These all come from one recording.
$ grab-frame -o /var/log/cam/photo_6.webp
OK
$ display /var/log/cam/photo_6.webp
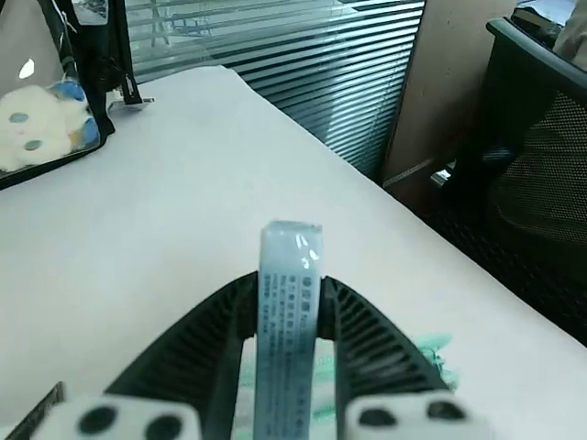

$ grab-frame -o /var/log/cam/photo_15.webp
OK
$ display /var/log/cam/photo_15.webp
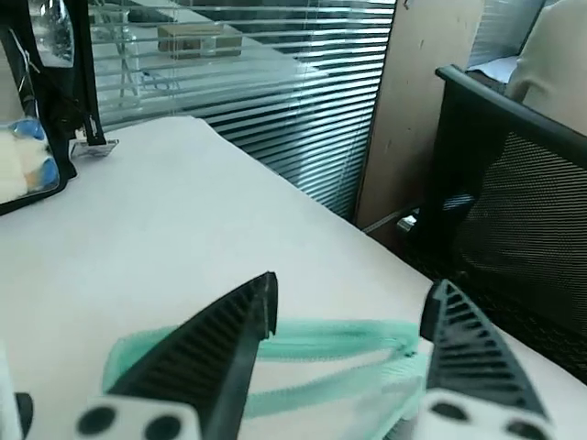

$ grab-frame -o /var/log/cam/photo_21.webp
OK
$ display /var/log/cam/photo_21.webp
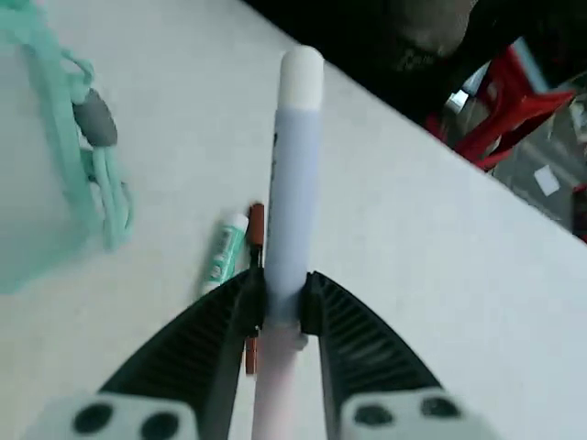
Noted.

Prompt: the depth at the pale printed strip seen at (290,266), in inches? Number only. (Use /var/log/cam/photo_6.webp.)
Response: 5.0

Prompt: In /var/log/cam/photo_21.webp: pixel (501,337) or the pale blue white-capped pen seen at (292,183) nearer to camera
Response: pale blue white-capped pen seen at (292,183)

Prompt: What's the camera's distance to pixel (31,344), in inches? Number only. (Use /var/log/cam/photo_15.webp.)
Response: 13.3

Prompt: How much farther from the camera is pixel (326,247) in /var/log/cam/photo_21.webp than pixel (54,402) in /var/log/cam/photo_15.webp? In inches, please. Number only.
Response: 2.9

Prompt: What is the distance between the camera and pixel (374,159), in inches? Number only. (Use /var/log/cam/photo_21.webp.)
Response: 16.5

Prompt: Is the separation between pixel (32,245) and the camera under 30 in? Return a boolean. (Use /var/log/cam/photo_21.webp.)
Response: True

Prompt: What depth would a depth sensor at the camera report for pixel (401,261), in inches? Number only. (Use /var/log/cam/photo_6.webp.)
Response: 18.5

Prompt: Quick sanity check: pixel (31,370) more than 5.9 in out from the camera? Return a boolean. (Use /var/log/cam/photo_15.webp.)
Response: True

